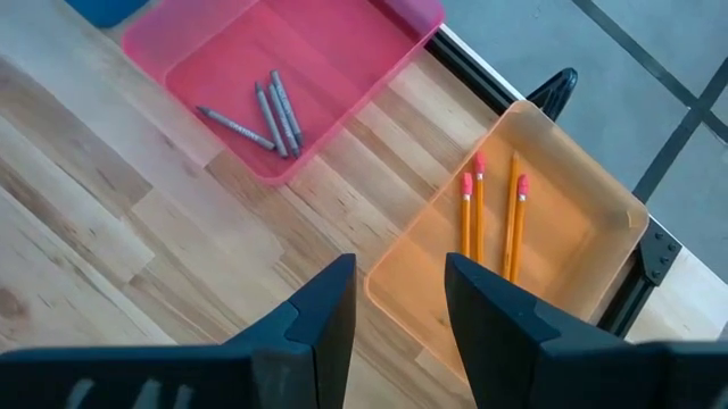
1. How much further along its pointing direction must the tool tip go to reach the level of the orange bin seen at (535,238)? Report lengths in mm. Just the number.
284
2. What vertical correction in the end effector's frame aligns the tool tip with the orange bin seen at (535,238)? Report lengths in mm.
127 down
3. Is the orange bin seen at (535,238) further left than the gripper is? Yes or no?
no
